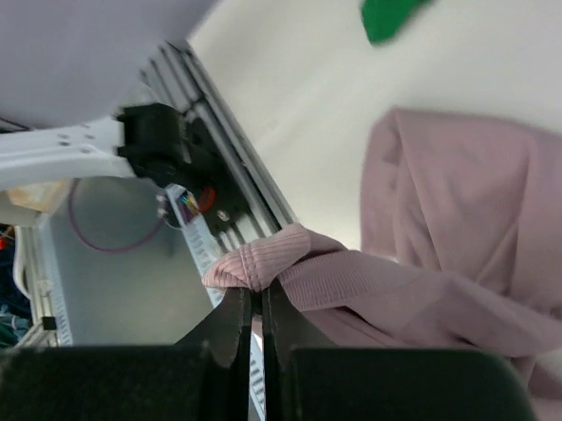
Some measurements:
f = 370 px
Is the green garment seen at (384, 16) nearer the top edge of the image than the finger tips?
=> yes
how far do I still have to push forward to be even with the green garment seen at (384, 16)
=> 36.6 centimetres
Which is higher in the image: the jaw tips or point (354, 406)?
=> the jaw tips
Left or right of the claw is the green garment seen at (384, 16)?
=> right
